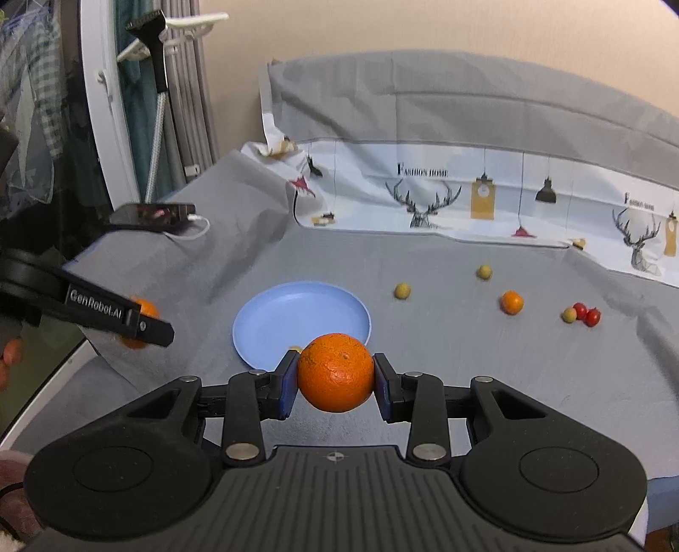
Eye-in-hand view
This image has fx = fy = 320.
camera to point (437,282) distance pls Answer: ~54.7cm
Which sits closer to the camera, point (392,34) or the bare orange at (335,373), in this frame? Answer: the bare orange at (335,373)
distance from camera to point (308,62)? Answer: ~70.1cm
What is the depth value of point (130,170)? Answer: ~92.5cm
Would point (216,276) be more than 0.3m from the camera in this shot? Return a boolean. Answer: true
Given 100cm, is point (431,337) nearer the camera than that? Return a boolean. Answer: true
